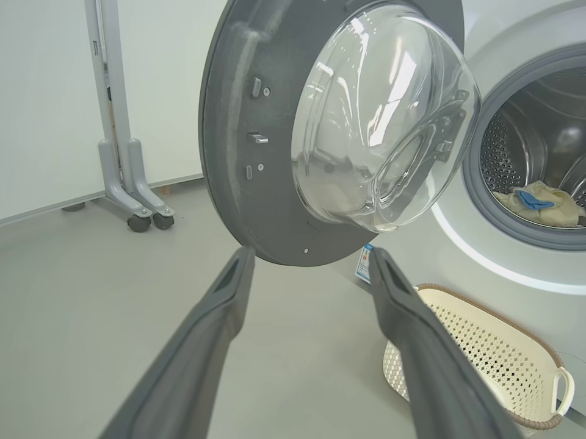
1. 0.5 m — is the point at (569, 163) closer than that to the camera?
no
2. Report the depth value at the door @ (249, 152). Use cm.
29.0
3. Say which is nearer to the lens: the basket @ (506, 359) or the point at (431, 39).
point at (431, 39)
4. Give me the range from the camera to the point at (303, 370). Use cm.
57.2
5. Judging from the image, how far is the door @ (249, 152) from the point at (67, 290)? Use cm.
66.1
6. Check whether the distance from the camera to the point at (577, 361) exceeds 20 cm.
yes
